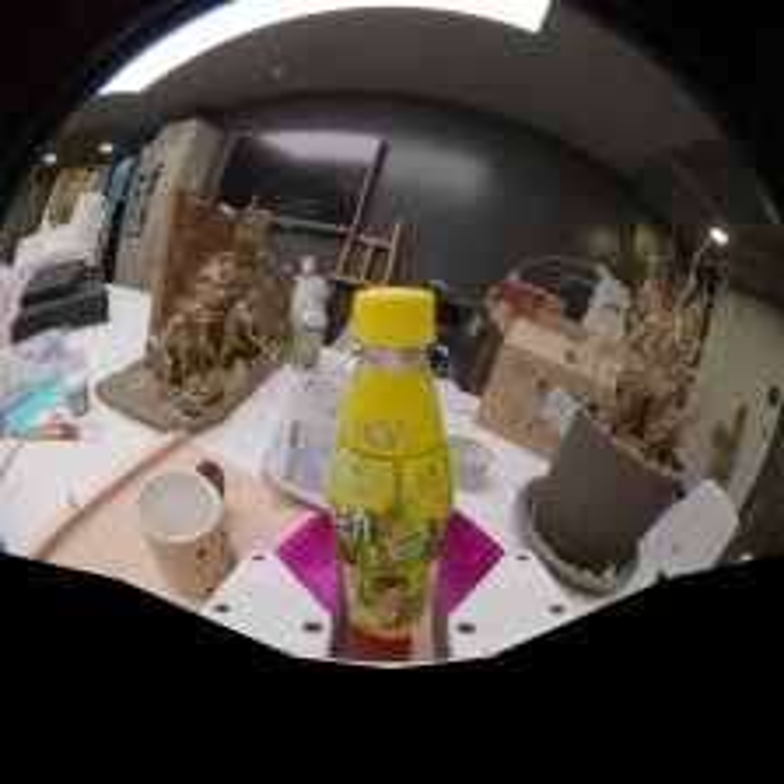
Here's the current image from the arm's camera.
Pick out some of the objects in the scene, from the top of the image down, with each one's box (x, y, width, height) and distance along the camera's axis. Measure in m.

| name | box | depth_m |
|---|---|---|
| black television | [217, 133, 168, 101] | 1.976 |
| bronze figurine sculpture | [94, 192, 204, 238] | 0.529 |
| wooden easel | [326, 220, 76, 92] | 2.270 |
| cardboard box | [528, 308, 60, 35] | 0.751 |
| cardboard box | [472, 318, 144, 140] | 0.624 |
| gray plant pot | [539, 406, 143, 164] | 0.299 |
| small glass bowl | [448, 438, 46, 52] | 0.523 |
| white cup | [136, 472, 95, 126] | 0.225 |

